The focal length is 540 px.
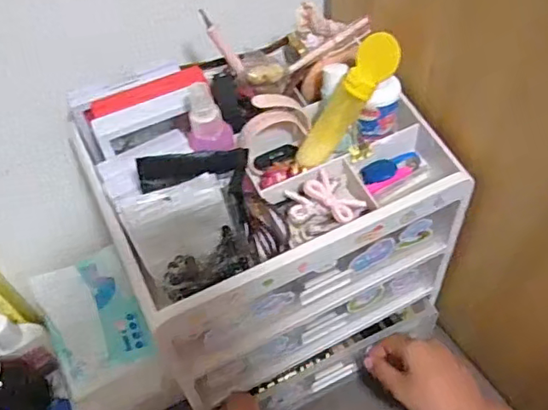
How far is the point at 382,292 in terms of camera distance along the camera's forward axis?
20.48 inches

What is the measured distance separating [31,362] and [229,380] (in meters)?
0.221

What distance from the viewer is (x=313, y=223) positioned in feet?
1.404

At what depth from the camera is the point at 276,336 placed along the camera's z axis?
1.606 ft

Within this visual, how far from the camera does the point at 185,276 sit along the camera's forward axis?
0.380 metres

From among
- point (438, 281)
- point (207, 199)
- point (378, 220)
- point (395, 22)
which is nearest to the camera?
point (207, 199)

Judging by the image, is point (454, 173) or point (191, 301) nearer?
point (191, 301)

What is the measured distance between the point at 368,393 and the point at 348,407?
26 millimetres

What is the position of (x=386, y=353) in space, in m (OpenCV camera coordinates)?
(0.114, 0.150, 0.544)

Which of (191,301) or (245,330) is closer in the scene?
(191,301)

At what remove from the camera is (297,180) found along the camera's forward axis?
1.430ft

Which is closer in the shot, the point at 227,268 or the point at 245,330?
the point at 227,268

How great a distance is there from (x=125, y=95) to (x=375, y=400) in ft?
1.292

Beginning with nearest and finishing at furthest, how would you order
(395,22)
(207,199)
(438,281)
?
(207,199) < (395,22) < (438,281)

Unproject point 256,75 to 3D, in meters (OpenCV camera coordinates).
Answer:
(-0.014, -0.106, 0.446)

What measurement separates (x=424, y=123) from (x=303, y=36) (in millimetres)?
129

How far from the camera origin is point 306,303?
0.453m

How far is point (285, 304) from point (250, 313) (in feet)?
0.098

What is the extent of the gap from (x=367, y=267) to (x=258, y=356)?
0.133 m

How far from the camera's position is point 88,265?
0.541 metres

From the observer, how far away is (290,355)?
524 millimetres

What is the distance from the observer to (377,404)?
566mm

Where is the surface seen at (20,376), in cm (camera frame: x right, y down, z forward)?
(-25.8, 17.5, 55.5)
